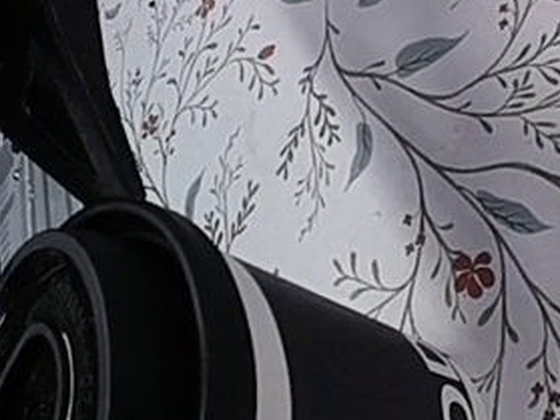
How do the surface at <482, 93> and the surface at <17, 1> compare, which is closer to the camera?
Should be the surface at <17, 1>.

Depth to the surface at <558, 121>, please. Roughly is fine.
I'd say 20 cm.

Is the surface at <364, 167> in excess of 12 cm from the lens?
Yep

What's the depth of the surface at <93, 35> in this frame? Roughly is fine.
Close to 17 cm.

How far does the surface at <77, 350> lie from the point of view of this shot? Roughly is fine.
11 cm, roughly.

